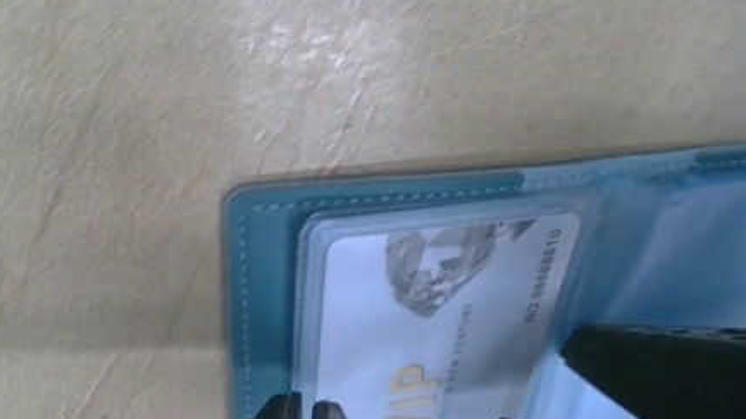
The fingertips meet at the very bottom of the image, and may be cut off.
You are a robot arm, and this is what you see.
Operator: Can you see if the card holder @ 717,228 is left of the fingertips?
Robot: no
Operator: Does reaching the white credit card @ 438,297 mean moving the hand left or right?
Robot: right
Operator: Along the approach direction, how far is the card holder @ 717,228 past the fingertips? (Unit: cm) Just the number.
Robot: 4.3
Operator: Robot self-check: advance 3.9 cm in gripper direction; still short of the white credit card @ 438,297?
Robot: no
